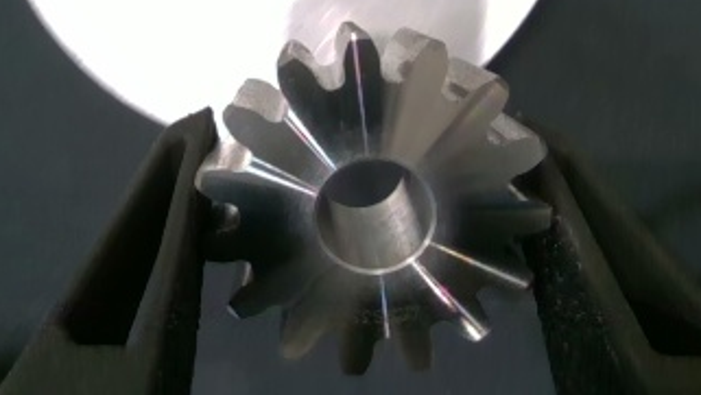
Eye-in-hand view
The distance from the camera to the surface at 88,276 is eight centimetres.
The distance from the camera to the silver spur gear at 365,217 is ten centimetres.
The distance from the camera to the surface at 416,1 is seventeen centimetres.
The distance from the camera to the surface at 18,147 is eighteen centimetres.
